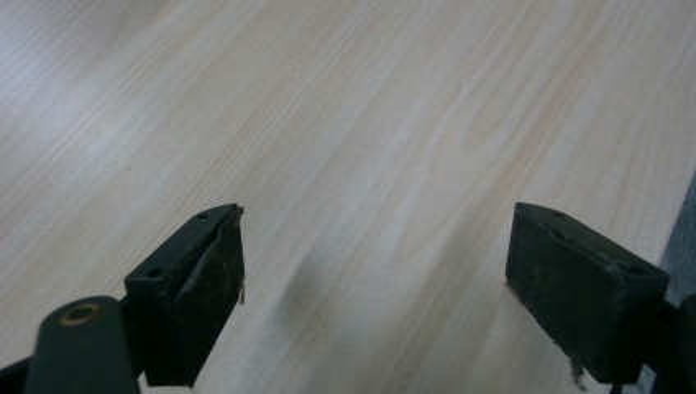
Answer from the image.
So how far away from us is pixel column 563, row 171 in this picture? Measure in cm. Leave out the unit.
12.0
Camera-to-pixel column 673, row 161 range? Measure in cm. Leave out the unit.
11.5
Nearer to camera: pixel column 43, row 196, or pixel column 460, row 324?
pixel column 460, row 324
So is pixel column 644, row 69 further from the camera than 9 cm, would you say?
yes
